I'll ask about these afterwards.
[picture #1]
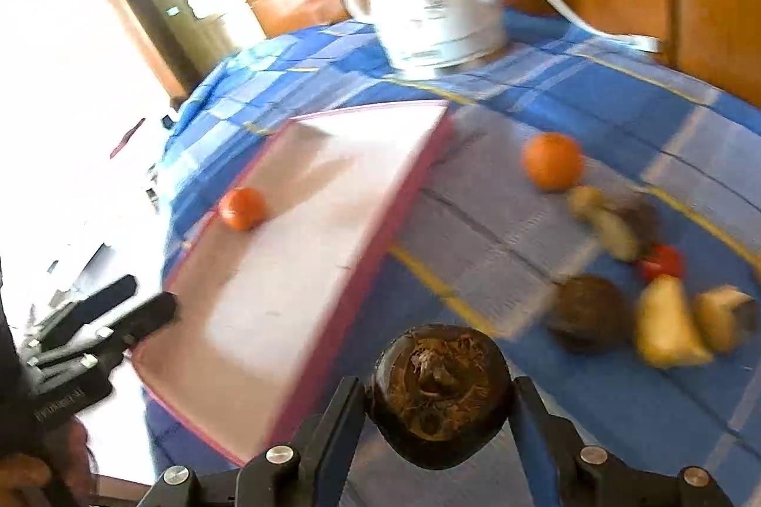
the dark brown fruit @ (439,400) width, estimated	4.7 centimeters
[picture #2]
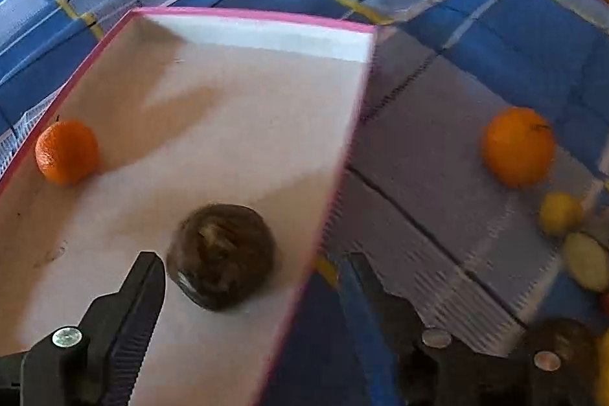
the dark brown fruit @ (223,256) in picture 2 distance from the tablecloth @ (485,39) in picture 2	23.1 centimeters
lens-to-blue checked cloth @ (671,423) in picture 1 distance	14.4 centimeters
